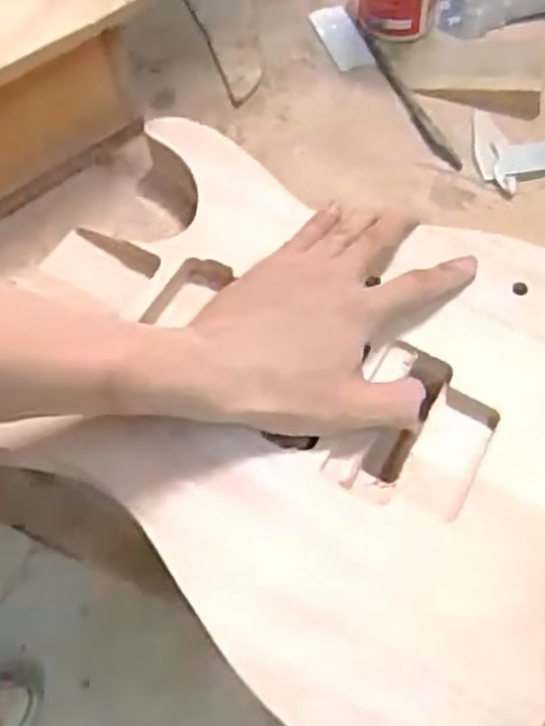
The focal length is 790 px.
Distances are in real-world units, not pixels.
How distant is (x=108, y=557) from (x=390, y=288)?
83.1 centimetres

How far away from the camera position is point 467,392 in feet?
1.461

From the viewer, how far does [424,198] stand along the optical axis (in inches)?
22.00

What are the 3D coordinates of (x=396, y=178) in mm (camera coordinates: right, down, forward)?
(91, -135, 566)

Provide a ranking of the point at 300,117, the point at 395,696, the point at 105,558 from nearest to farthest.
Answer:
1. the point at 395,696
2. the point at 300,117
3. the point at 105,558

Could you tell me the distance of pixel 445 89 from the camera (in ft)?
1.940

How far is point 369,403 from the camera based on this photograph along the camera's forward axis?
1.384ft

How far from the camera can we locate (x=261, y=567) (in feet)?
1.339

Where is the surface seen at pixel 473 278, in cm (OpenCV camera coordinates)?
(12.2, -5.1, 46.9)

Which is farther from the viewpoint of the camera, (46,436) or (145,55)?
(145,55)

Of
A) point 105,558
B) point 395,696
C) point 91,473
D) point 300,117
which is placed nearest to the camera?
point 395,696

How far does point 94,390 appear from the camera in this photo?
360 millimetres

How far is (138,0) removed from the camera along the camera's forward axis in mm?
472

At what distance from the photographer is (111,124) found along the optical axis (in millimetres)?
555

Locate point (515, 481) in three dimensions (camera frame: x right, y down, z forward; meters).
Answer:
(0.129, 0.063, 0.420)

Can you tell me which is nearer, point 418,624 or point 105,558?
point 418,624

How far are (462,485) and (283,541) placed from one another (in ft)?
0.321

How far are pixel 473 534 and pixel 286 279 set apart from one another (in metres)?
0.168

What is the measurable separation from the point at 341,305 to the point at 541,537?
158 millimetres

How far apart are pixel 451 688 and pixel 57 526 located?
872mm

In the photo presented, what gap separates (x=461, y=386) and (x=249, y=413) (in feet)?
0.408

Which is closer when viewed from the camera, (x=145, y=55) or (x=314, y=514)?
(x=314, y=514)

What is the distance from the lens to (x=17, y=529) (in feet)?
3.860
